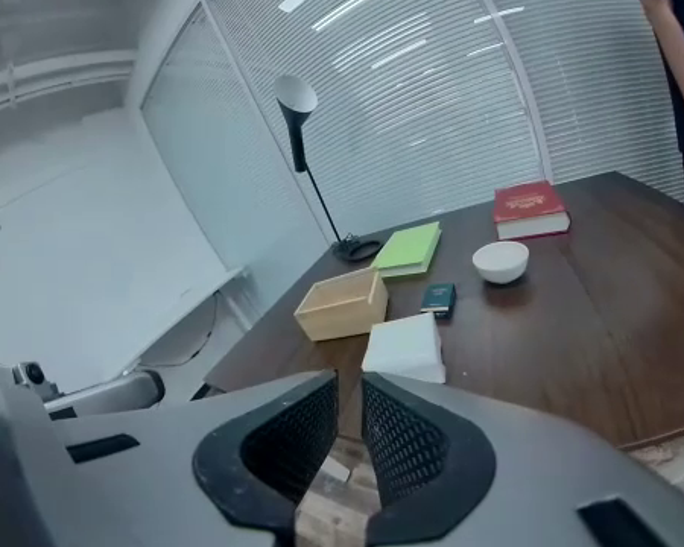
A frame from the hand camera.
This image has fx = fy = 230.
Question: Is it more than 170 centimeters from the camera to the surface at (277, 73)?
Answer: No

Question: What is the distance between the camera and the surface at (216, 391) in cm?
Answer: 48.9 centimeters

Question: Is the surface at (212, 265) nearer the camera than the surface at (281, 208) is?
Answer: No

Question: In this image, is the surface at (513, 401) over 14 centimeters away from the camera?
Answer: Yes

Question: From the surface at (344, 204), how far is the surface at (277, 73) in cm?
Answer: 70.9 centimeters

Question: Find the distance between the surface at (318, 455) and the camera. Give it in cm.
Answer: 9.2 centimeters

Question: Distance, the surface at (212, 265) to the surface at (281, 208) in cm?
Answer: 94.0 centimeters

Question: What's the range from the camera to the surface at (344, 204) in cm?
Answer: 106.9 centimeters

